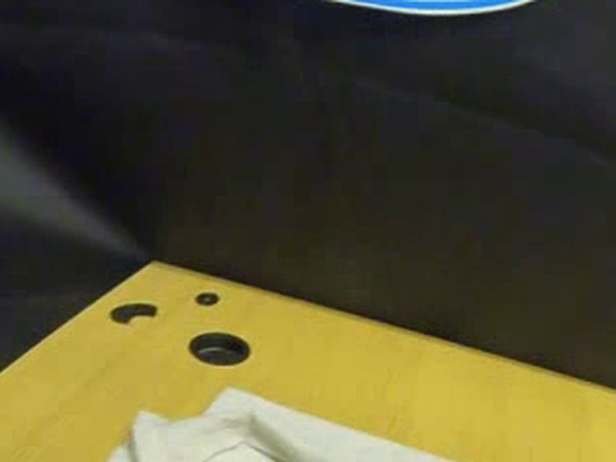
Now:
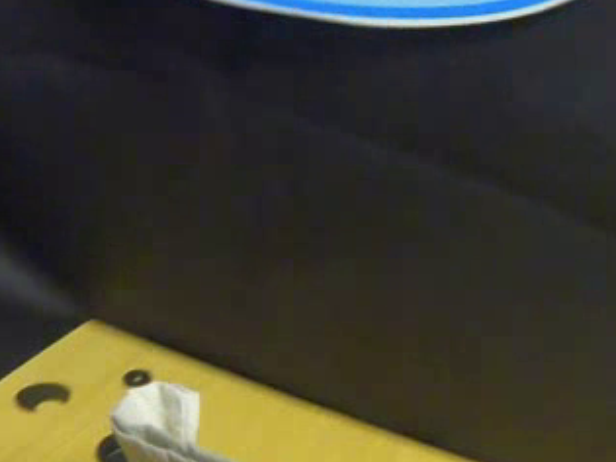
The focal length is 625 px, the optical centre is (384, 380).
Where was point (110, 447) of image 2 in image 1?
[199, 345]
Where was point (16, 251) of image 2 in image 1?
[91, 201]
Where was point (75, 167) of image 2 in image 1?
[166, 121]
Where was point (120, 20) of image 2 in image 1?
[217, 7]
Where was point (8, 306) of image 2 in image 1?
[82, 250]
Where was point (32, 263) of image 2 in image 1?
[104, 211]
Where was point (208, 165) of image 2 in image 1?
[284, 115]
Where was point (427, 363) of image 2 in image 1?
[450, 261]
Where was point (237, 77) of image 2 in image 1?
[312, 49]
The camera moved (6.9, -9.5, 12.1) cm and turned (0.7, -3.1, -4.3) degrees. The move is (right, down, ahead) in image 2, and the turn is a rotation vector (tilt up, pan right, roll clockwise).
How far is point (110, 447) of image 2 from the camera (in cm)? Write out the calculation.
In image 1: (199, 345)
Lens distortion: too large to triangulate
Estimated depth ≈ 42.4 cm
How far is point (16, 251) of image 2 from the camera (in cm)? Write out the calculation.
In image 1: (91, 201)
Lens distortion: too large to triangulate
Estimated depth ≈ 45.6 cm
